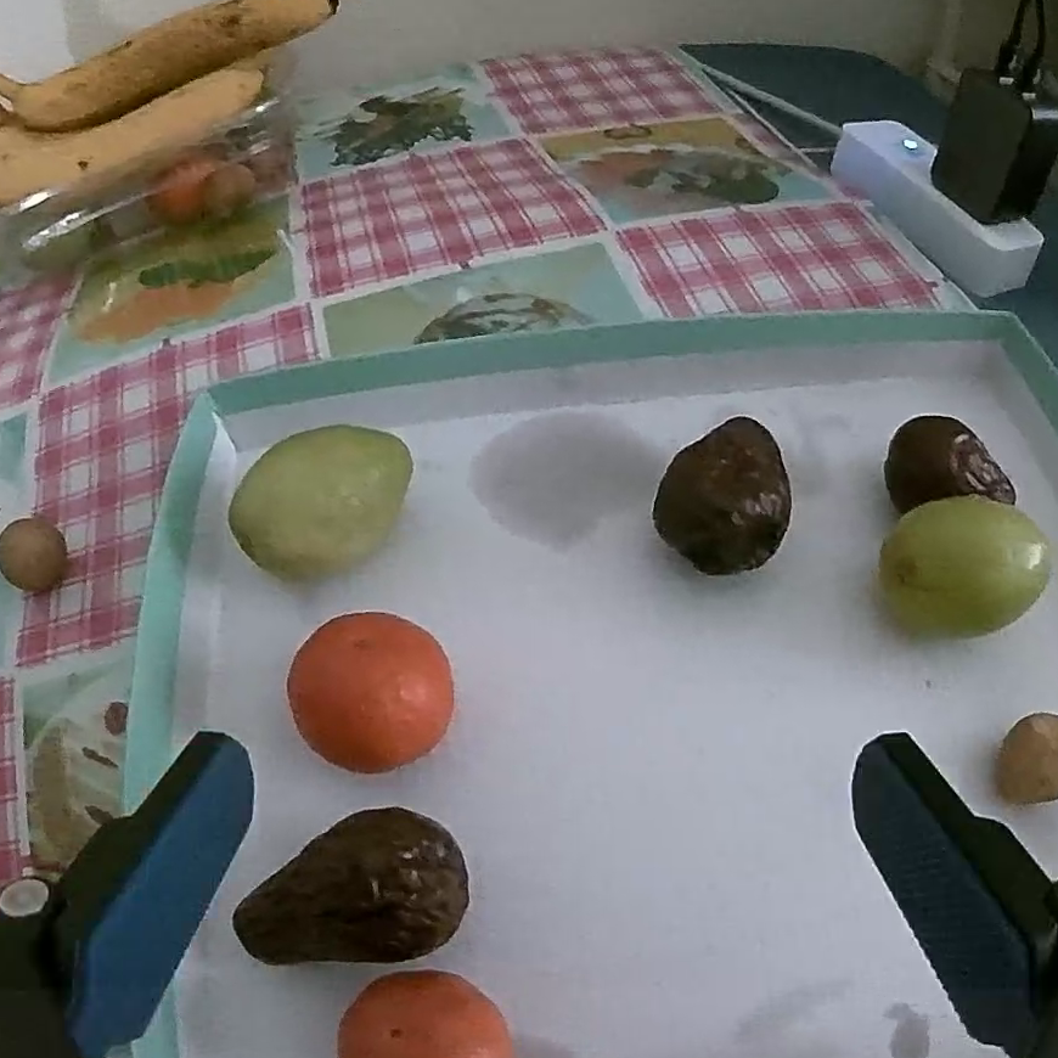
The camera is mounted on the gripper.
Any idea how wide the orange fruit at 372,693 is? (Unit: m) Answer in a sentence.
The width of the orange fruit at 372,693 is 0.039 meters.
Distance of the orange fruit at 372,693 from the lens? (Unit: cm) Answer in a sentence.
The z-distance from the camera to the orange fruit at 372,693 is 15.9 centimeters.
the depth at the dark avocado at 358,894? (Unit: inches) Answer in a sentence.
Measured from the camera, the dark avocado at 358,894 is 5.4 inches away.
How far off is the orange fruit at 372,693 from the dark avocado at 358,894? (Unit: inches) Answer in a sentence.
Measured point to point, the dark avocado at 358,894 and the orange fruit at 372,693 are 1.8 inches apart.
